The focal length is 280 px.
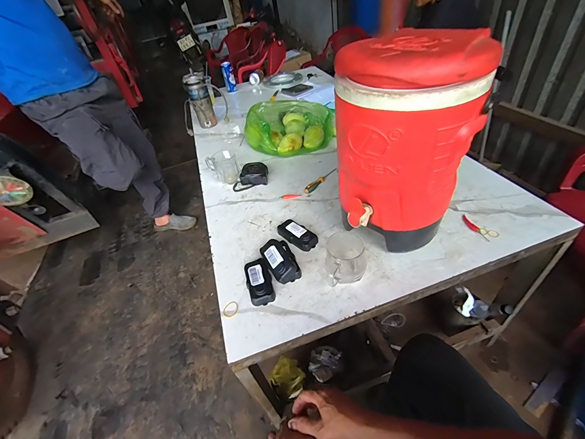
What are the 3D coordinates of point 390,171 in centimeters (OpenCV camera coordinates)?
(16.1, -7.9, 46.1)

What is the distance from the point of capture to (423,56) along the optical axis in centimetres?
36.4

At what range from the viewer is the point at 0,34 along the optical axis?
89.0cm

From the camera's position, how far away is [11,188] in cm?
97.1

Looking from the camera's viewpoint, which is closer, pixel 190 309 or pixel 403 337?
pixel 403 337

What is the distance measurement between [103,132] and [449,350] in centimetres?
128.9

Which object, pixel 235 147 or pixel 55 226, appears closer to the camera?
pixel 235 147

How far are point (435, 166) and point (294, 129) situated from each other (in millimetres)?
632

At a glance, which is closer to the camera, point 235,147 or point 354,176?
point 354,176

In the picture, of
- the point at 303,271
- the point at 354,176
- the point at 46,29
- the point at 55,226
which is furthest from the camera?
the point at 55,226

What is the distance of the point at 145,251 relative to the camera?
155.6cm

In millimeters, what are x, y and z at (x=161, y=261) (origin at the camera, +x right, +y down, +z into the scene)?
(-694, 223, 1481)

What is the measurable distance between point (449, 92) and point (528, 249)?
417 mm

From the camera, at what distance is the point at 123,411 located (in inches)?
38.81

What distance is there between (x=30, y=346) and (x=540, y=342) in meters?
1.89

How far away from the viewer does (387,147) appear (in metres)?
0.43

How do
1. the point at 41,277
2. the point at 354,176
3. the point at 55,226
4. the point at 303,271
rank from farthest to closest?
the point at 41,277 > the point at 55,226 > the point at 303,271 > the point at 354,176

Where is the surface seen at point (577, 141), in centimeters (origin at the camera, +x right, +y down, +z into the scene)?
(106.0, -28.9, 103.9)

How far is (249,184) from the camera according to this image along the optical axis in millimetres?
869

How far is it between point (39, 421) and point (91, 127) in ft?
3.53

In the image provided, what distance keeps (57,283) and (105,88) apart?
1.02 metres

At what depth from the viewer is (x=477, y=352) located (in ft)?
3.09

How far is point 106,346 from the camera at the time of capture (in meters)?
1.18
